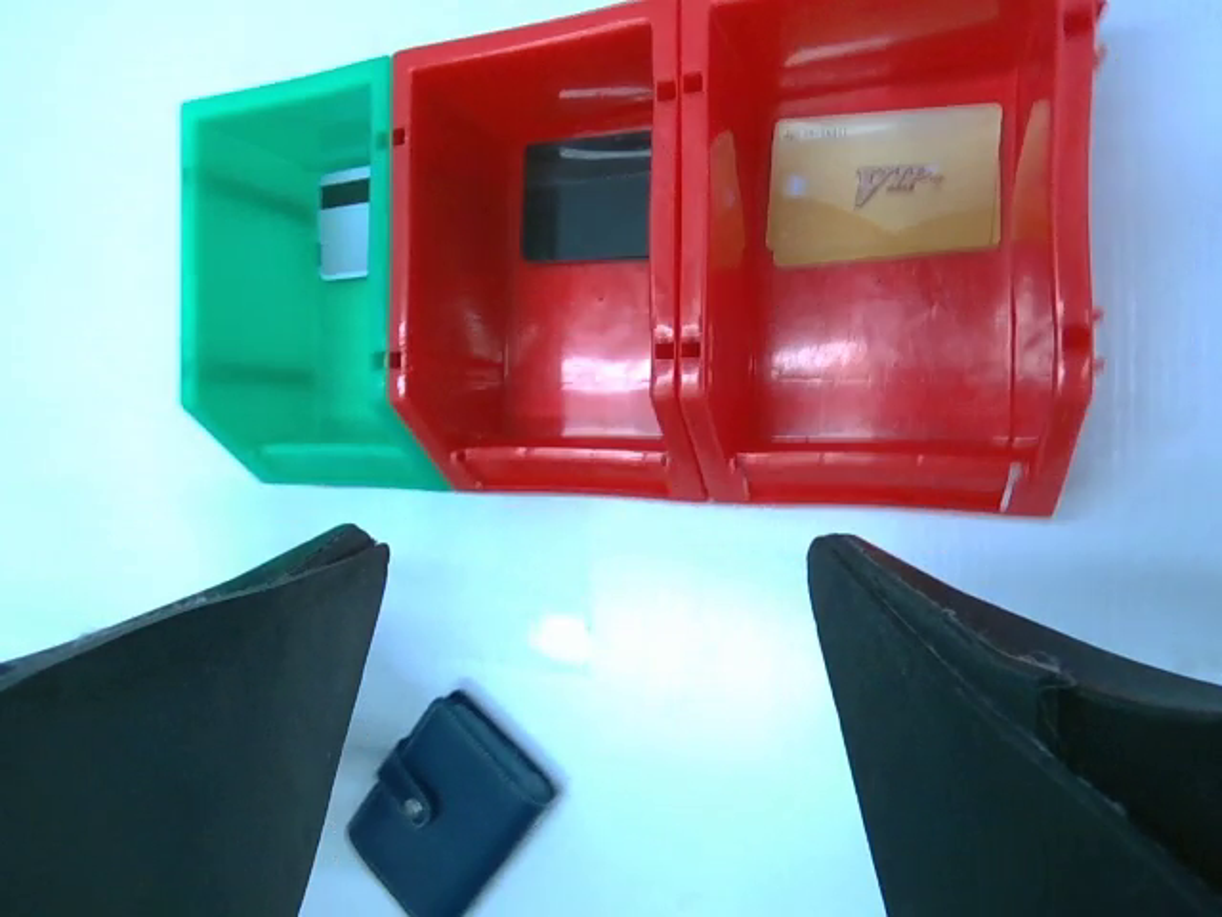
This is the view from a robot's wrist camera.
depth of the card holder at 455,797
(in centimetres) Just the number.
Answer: 35.6
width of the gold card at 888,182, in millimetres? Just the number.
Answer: 59
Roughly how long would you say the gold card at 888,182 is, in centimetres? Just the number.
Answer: 8.7
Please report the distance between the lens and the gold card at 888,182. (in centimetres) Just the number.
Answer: 29.8
